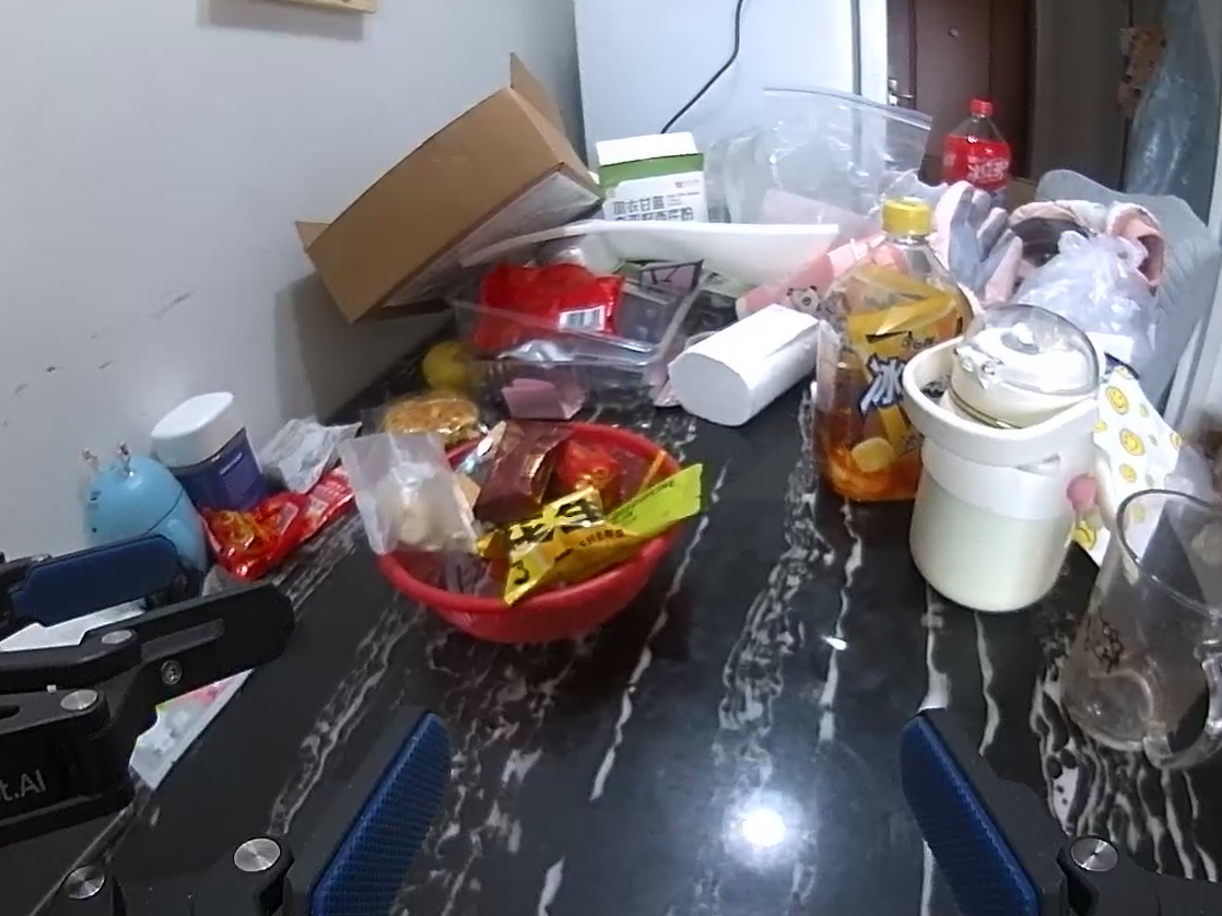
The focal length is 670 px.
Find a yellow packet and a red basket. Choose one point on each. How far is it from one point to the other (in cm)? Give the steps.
Yellow packet: at (571, 540), depth ≈ 32.3 cm
Red basket: at (559, 614), depth ≈ 33.0 cm
Offset across the image ≈ 3.8 cm
Depth offset = 33.0 - 32.3 = 0.7 cm
Straight-line distance = sqrt(offset across the image^2 + depth offset^2) = sqrt(3.8^2 + 0.7^2) = 3.9 cm
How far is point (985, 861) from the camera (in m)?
0.080
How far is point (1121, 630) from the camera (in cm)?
24.5
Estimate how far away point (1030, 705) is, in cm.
30.8
